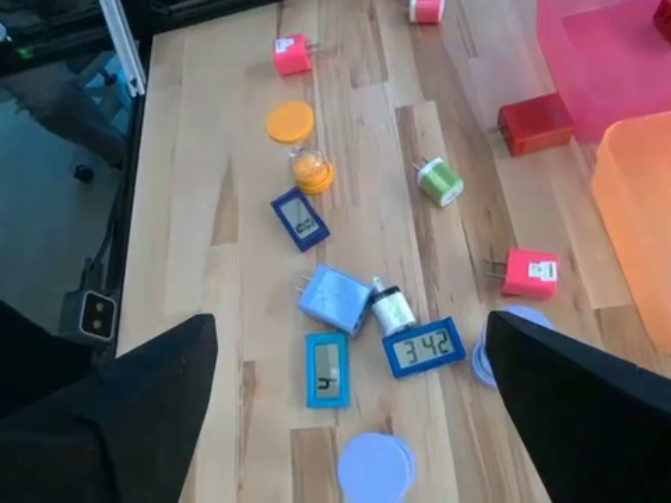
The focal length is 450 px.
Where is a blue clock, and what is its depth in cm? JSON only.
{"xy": [422, 348], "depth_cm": 38.2}
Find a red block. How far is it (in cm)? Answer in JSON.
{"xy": [534, 119], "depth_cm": 42.5}
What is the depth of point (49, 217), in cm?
171.0
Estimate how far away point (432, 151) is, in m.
0.47
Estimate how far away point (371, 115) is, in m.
0.50
